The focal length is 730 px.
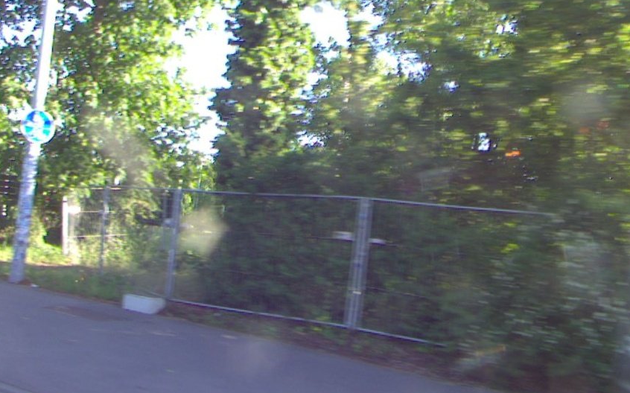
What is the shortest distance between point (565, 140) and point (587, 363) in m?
3.78

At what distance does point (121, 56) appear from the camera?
62.2ft

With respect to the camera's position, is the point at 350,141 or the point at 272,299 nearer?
the point at 272,299

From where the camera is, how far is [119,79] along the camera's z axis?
64.0 feet

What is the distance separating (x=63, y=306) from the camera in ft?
38.2

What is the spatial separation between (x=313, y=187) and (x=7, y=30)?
12921 millimetres

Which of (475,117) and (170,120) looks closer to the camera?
(475,117)

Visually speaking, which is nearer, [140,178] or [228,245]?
[228,245]

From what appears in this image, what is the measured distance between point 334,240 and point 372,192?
95cm

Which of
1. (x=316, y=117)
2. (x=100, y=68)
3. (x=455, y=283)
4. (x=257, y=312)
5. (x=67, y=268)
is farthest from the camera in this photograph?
(x=100, y=68)

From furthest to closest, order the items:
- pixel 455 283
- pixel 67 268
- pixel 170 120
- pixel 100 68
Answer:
pixel 170 120 > pixel 100 68 > pixel 67 268 > pixel 455 283

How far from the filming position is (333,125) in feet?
42.0

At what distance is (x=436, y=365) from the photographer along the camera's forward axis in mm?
9595

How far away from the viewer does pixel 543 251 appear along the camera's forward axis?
8.81 meters

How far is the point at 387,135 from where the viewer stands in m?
12.1

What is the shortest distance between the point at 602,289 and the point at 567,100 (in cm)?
223

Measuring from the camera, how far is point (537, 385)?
348 inches

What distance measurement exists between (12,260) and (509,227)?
1148 cm

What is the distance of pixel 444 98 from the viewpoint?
11814mm

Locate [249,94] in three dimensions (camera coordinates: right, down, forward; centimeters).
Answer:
(-140, -207, 1576)

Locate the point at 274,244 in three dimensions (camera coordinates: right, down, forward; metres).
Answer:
(-0.62, 0.70, 11.04)

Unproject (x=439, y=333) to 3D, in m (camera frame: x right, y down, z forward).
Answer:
(1.68, 1.79, 9.91)

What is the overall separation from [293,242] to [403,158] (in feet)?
7.51
